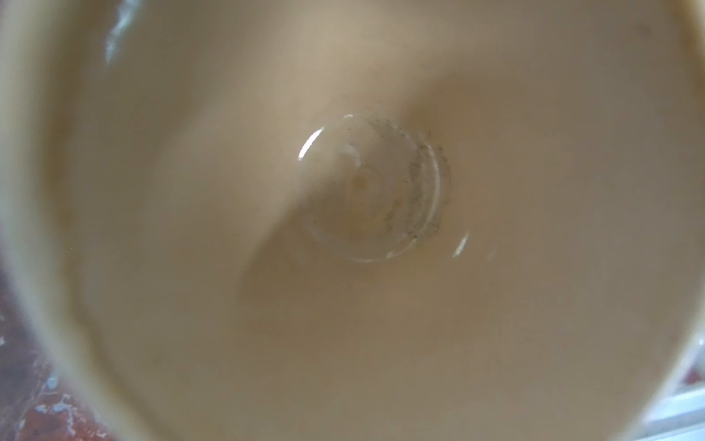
Which is nearer in depth, the spot at pixel (x=703, y=408) or the spot at pixel (x=301, y=432)? Tell me briefly.
Answer:
The spot at pixel (x=301, y=432), by the look of it.
Which is nearer in depth, the spot at pixel (x=465, y=440) or the spot at pixel (x=22, y=377)? Tell me briefly.
Answer:
The spot at pixel (x=465, y=440), by the look of it.
Which is nearer in depth, the spot at pixel (x=468, y=440) or the spot at pixel (x=692, y=416)? Tell me briefly.
Answer:
The spot at pixel (x=468, y=440), by the look of it.
In three-dimensional space, how far apart are the spot at pixel (x=692, y=416) and the spot at pixel (x=22, y=377)? Measure in centimetres. Answer in a sentence.
Answer:
My estimate is 30.9 centimeters.
